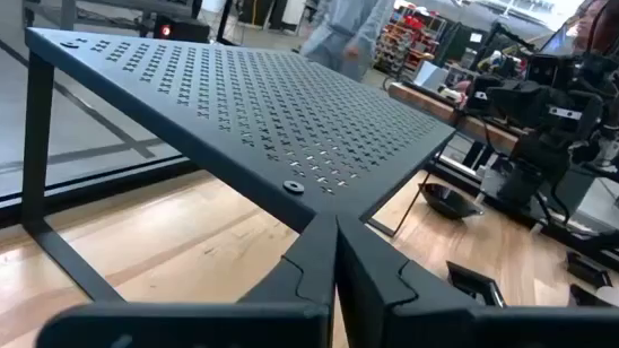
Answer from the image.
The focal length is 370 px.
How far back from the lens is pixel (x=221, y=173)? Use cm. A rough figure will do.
16

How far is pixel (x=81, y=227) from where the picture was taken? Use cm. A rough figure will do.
30

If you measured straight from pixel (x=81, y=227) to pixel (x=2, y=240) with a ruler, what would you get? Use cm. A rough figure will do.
5

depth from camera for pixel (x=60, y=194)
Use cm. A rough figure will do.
30

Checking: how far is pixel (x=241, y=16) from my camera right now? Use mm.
4016

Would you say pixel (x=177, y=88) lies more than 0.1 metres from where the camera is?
yes

